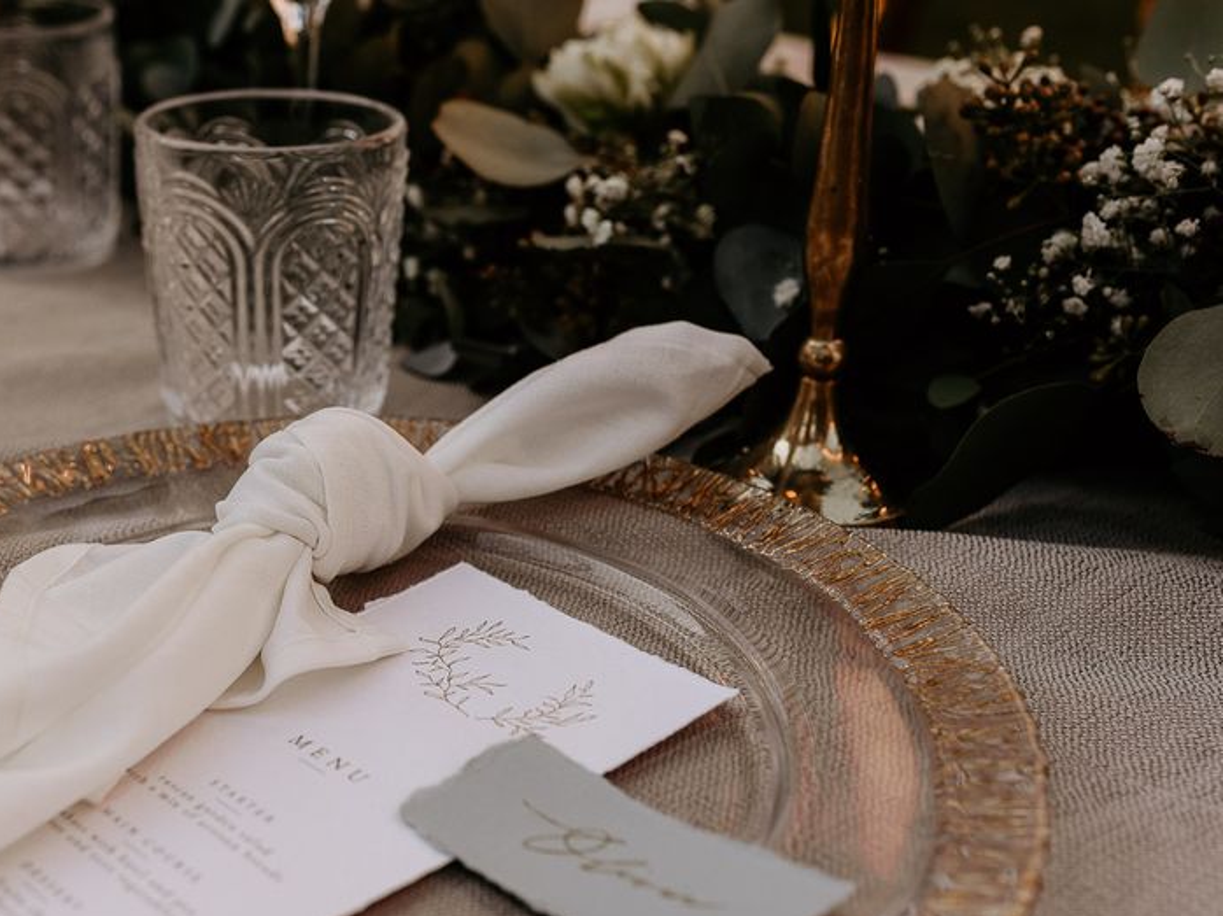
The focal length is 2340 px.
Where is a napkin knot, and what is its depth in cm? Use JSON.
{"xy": [340, 493], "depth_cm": 59.9}
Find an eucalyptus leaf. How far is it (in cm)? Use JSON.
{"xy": [1004, 450], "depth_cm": 67.6}
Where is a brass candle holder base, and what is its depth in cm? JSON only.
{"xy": [815, 450], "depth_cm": 69.6}
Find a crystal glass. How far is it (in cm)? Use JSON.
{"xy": [272, 247], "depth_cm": 71.9}
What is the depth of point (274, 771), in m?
0.543
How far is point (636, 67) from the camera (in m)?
0.781
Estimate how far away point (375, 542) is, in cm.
61.1
